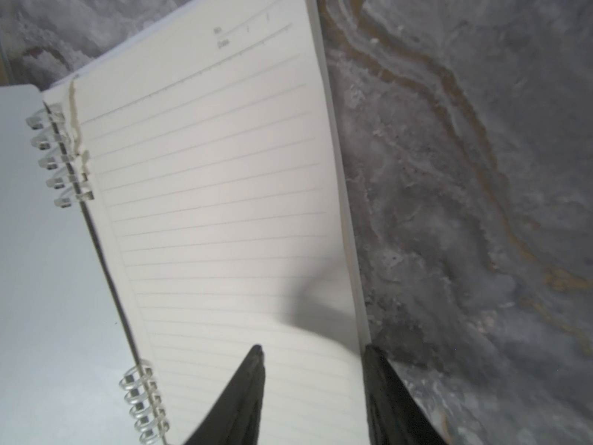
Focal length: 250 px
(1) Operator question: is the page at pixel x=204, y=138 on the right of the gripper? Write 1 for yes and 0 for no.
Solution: 0
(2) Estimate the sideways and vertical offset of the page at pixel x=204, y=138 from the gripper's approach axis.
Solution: It's 47 mm to the left and 70 mm up.
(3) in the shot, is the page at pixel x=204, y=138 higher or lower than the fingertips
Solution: The page at pixel x=204, y=138 is higher in the shot.
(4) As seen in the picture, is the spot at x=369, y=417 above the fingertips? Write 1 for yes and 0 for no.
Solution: 0.
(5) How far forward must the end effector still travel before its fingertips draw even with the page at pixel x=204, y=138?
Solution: 42 mm or so.
